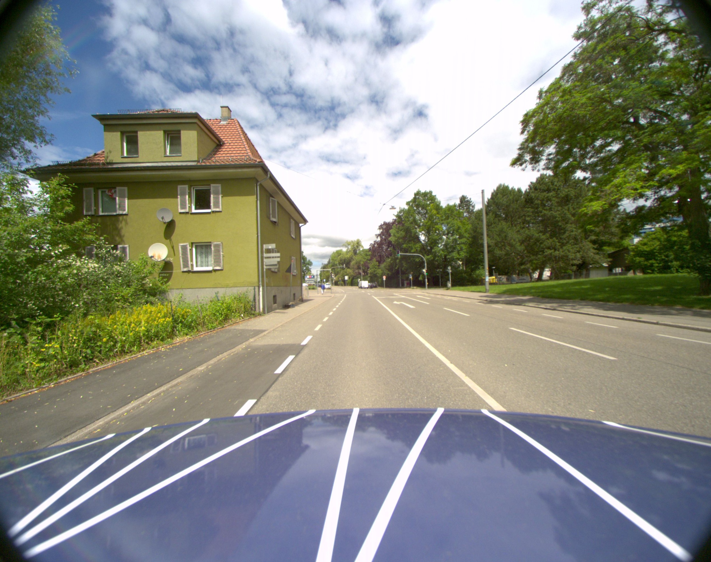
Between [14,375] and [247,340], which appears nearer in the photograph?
[14,375]

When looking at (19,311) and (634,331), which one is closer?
(19,311)

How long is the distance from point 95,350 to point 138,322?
1.16 m

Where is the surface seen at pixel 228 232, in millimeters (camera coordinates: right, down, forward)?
(-6010, -2404, 11670)

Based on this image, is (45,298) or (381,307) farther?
(381,307)

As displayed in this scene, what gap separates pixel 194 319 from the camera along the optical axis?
774cm

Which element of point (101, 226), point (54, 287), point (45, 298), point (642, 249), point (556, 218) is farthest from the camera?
point (556, 218)

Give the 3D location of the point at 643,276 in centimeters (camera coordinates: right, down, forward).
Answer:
(2477, -60, 2156)

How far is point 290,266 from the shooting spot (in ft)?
57.6

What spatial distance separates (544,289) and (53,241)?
91.4 ft

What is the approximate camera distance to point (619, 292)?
15.6m

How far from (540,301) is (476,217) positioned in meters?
28.7

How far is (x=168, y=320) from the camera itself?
6.95 meters

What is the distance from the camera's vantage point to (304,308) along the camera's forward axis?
53.5ft

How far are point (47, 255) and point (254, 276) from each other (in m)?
6.77

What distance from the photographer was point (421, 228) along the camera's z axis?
1850 inches

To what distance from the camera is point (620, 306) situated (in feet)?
38.4

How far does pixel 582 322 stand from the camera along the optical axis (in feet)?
30.4

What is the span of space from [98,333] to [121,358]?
667 mm

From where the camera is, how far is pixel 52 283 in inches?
190

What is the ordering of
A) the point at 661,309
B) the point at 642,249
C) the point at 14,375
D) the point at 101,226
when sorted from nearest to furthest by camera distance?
the point at 14,375
the point at 661,309
the point at 101,226
the point at 642,249

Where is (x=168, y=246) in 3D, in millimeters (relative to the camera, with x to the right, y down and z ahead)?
(-8792, -1741, 11670)

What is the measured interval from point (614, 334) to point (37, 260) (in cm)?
1366
